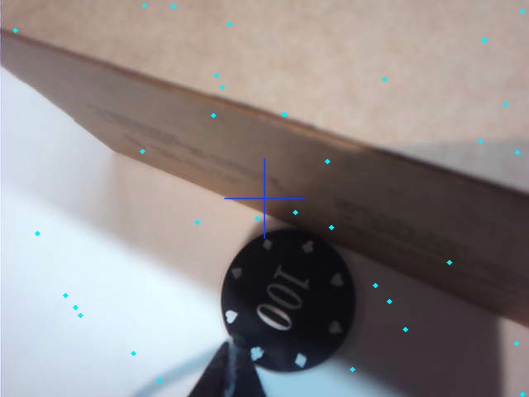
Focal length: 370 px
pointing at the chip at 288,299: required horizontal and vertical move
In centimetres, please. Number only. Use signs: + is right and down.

1.4, -0.5

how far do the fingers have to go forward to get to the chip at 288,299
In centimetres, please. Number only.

1.0

